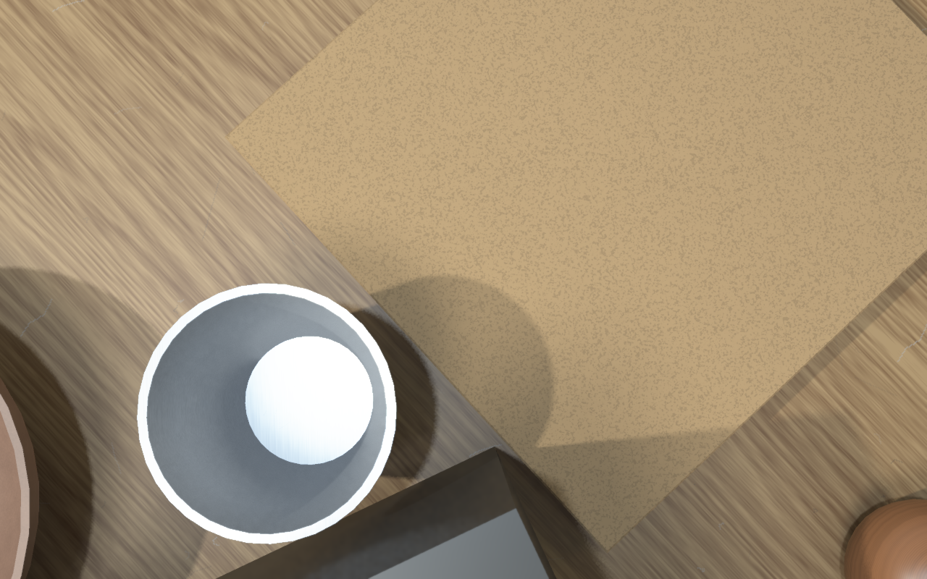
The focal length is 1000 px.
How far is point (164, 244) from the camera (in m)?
0.424
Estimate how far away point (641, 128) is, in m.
0.405
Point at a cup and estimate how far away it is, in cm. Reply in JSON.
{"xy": [266, 413], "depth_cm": 41.6}
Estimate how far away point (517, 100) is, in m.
0.405
